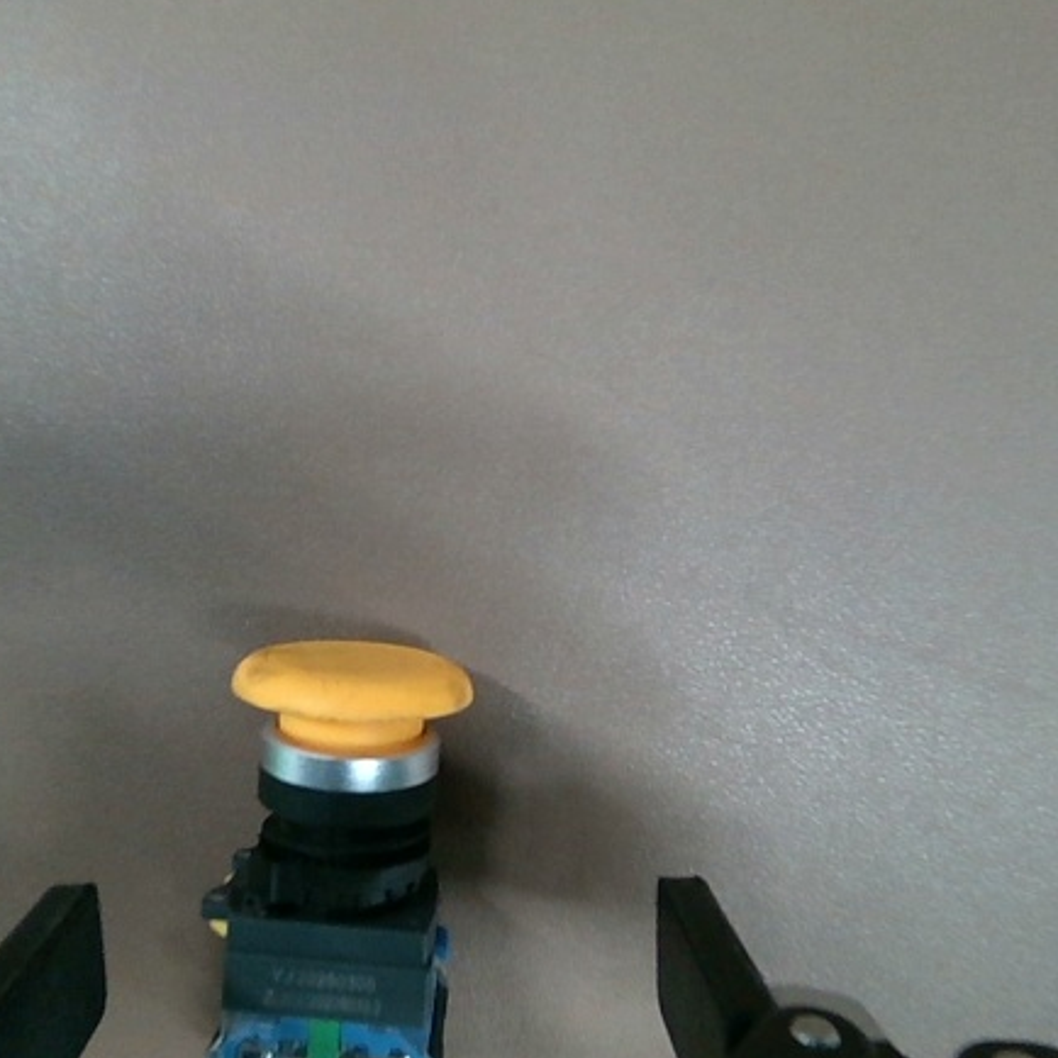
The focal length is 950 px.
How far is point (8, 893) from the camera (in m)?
0.174
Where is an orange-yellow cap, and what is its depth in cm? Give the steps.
Pixel: (352, 698)
Opposite edges: (242, 699), (471, 699)
Apparent size = 471 − 242 = 229 px
True size ≈ 3.5 cm
Depth = focal length × true size / apparent size = 950 × 3.5 / 229 = 14.5 cm
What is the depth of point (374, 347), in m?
0.170
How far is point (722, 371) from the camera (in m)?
0.167
